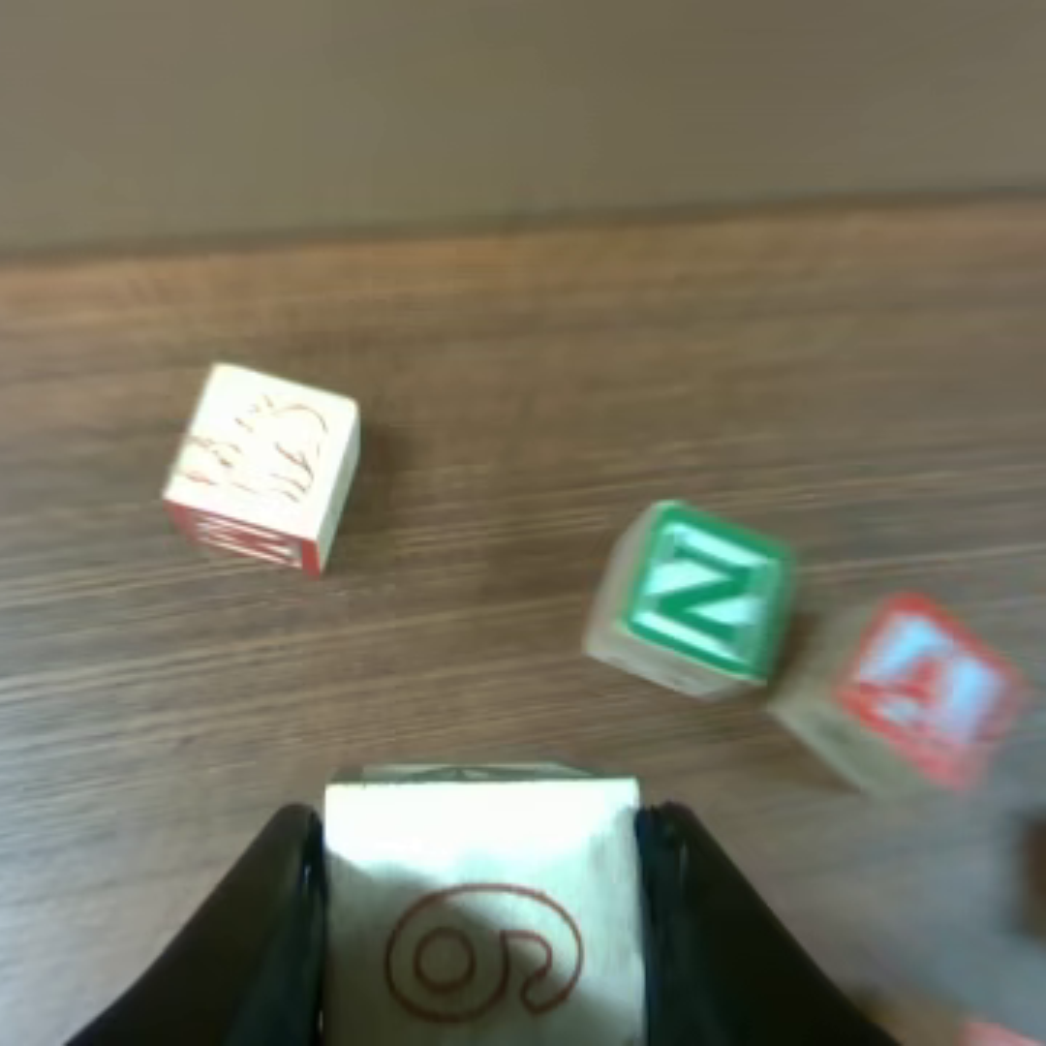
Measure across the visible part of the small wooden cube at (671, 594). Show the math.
Actual span ≈ 3.4 cm
Edge pixels: (609, 571), (783, 636)
Span in the image = √((783 − 609)² + (636 − 571)²) = 186 px
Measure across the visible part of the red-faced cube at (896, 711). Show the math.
Actual span ≈ 3.6 cm
Edge pixels: (847, 778), (960, 626)
Span in the image = √((960 − 847)² + (778 − 626)²) = 189 px
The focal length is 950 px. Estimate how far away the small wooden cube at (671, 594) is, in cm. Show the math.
Distance from the camera = focal length × actual span ÷ span in the image = 950 × 3.4 ÷ 186 = 17.4 cm
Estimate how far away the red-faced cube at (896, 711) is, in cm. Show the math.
Distance from the camera = focal length × actual span ÷ span in the image = 950 × 3.6 ÷ 189 = 18.1 cm
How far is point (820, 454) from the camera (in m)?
0.217
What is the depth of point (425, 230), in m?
0.221
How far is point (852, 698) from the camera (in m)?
0.172
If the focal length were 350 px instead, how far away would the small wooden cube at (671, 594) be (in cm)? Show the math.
Distance from the camera = focal length × actual span ÷ span in the image = 350 × 3.4 ÷ 186 = 6.4 cm
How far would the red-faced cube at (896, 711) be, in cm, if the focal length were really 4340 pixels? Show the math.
Distance from the camera = focal length × actual span ÷ span in the image = 4340 × 3.6 ÷ 189 = 82.7 cm
